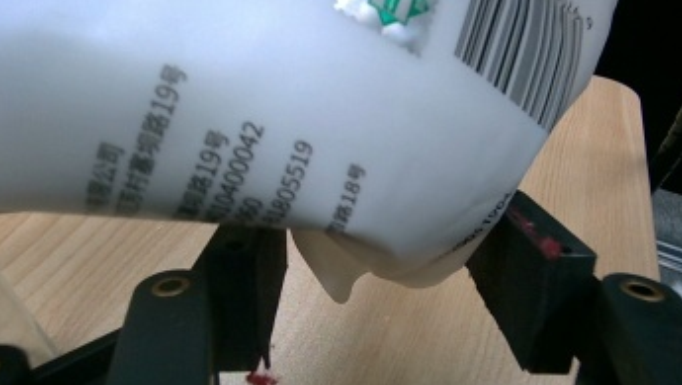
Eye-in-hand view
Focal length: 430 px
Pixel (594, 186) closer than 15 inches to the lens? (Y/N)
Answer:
Y
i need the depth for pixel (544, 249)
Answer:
2.8 inches
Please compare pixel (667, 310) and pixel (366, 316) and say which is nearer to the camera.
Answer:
pixel (667, 310)
